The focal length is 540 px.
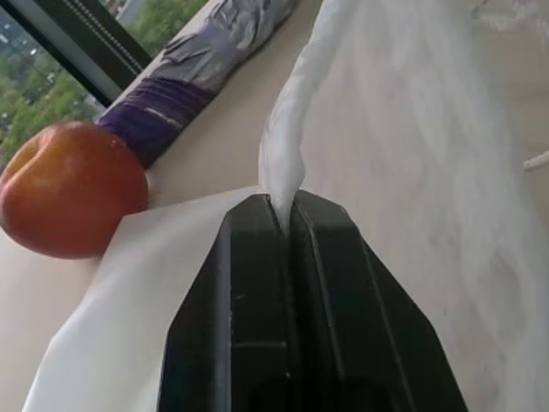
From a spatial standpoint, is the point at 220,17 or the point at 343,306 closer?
the point at 343,306

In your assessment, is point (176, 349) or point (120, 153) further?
point (120, 153)

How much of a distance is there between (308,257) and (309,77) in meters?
0.047

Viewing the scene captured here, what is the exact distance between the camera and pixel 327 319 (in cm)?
6.5

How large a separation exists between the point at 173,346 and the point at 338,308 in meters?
0.020

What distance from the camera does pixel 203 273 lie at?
0.072 meters

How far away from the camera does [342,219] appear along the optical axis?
79 mm

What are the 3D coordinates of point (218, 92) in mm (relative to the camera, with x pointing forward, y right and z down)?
(384, -40, -81)

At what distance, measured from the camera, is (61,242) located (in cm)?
31.9

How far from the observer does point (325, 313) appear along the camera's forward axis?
6.5cm

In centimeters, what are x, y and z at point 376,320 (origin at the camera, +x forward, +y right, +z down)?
(6.5, 1.2, 1.3)

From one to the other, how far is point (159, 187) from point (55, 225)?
6.8 cm

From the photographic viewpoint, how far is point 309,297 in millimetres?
69

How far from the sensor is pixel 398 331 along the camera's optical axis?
0.213 feet

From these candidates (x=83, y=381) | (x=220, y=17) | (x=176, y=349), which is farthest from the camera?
(x=220, y=17)

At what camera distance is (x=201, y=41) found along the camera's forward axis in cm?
36.7

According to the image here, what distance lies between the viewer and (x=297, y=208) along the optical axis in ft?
0.276

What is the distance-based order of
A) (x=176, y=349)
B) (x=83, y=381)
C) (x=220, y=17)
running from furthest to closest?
(x=220, y=17) → (x=83, y=381) → (x=176, y=349)

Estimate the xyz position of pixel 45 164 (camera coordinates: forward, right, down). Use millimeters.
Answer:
(294, -129, -23)

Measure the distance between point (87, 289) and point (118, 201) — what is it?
54 millimetres

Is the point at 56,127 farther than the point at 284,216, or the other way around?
the point at 56,127

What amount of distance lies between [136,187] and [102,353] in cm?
11.5
